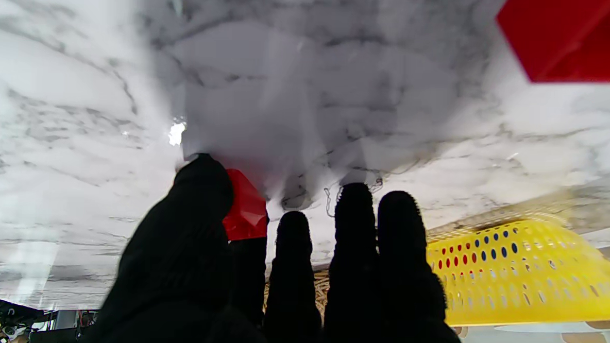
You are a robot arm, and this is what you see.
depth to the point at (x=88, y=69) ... 7.1cm
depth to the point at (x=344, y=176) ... 13.5cm
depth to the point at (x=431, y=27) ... 7.0cm
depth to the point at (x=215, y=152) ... 10.8cm
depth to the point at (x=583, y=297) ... 16.2cm
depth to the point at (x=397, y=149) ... 11.7cm
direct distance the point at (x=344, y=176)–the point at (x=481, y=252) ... 14.7cm
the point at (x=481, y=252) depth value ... 21.1cm
